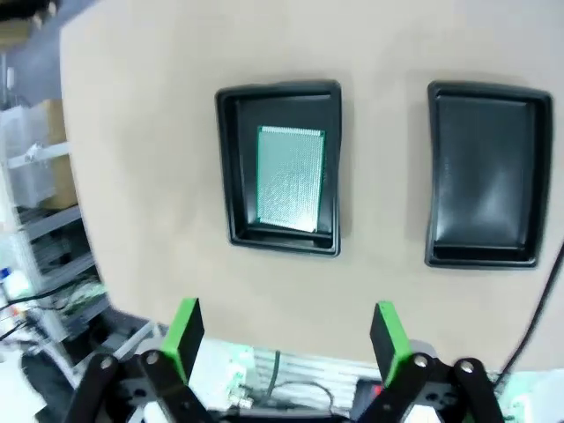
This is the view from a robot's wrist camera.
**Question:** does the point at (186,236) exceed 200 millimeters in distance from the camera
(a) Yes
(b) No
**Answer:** (a) Yes

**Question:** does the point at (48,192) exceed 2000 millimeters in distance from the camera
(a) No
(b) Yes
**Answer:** (a) No

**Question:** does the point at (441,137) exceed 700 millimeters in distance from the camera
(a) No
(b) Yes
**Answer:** (a) No

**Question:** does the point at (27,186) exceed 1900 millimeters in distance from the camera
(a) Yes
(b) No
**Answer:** (b) No

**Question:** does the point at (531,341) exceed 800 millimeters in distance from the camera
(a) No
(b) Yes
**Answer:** (a) No

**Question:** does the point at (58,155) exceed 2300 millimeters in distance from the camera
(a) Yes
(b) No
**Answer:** (b) No

